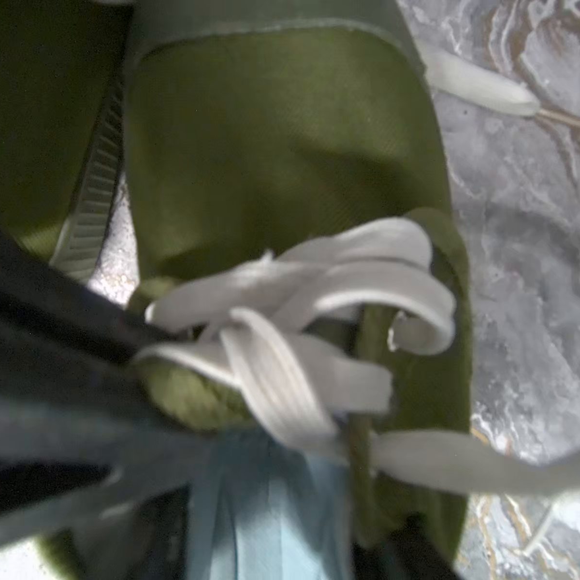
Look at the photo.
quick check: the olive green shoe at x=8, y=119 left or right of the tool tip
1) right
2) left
2) left
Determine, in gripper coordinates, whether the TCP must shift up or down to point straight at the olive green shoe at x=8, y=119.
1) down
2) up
2) up
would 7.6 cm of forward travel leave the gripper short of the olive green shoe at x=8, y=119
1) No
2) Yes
1) No
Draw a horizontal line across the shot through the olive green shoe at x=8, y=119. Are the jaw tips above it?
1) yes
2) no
2) no
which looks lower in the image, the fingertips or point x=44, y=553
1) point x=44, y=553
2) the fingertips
1) point x=44, y=553
